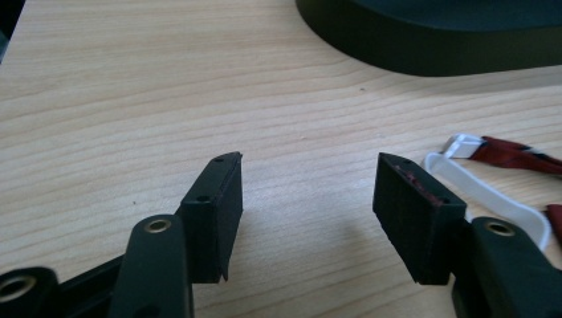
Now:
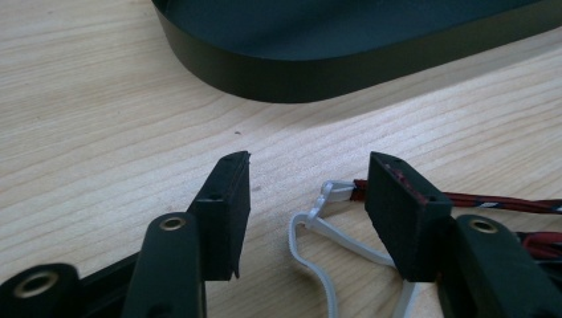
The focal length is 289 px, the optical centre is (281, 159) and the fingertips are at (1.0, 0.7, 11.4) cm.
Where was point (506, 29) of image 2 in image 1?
out of view
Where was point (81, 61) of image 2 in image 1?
[222, 13]
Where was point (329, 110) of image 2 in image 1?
[444, 86]
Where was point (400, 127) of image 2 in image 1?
[513, 110]
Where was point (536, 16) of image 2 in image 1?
out of view
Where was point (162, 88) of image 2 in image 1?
[294, 44]
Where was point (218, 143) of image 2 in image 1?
[345, 95]
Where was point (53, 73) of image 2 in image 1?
[200, 19]
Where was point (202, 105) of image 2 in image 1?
[329, 63]
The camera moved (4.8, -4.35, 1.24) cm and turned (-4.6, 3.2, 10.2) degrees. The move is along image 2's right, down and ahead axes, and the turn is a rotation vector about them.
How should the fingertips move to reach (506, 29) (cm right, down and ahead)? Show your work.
Match in image 1: out of view, so can't triangulate
Estimated depth ≈ 15.7 cm
Right of the camera ≈ 12.4 cm
Down from the camera ≈ -7.1 cm
Offset = (right, down, depth) - fingertips = (12.4, -7.1, 15.7) - (1.0, 0.7, 11.4) = (11.4, -7.8, 4.3) cm
Would closing now pinch that exact spot? no
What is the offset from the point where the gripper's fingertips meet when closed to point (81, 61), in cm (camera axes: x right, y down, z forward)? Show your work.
Match in image 1: (222, 13)
Lens distortion: small
Without the rotation = (222, 13) rotated by (4.6, -3.2, -10.2) degrees = (173, -5)
Shift in x = 173 - 81 = 92 px
Pixels from centre = 173 - 281 = -108 px
Depth = (focal length * move right - pixels from centre * move ahead) / shift = (289 * 4.8 - (-108) * 1.24) / 92 = (1387.2 - (-133.92)) / 92 = 1521.12 / 92 = 16.5 cm
Right of the camera ≈ -11.6 cm
Down from the camera ≈ -5.7 cm
Offset = (right, down, depth) - fingertips = (-11.6, -5.7, 16.5) - (1.0, 0.7, 11.4) = (-12.6, -6.4, 5.1) cm
Would closing now pinch that exact spot? no
